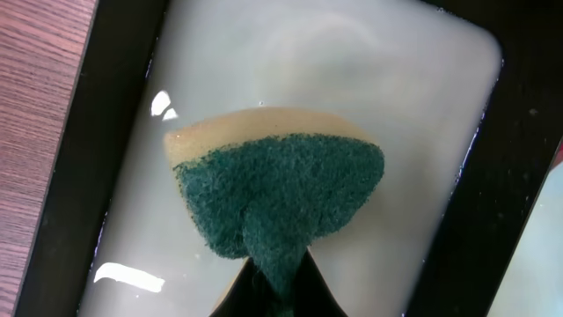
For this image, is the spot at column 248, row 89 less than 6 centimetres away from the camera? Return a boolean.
False
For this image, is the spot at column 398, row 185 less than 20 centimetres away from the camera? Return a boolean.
True
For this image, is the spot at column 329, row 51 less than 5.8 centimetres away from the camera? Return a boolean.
False
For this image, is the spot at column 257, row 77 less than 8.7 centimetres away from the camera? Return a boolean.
False
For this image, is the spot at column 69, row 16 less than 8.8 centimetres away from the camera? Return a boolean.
False
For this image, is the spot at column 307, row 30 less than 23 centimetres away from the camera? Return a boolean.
True
